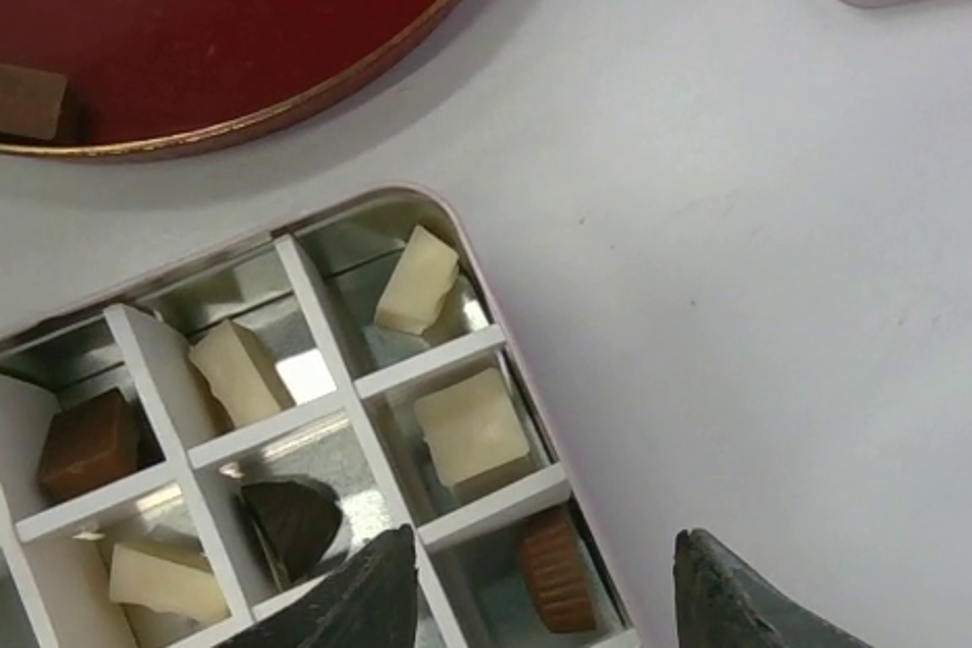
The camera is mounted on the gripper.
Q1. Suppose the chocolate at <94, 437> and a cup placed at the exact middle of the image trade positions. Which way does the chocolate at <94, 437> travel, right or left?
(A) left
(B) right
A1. B

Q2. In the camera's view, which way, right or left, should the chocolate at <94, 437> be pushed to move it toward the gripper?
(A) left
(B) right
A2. B

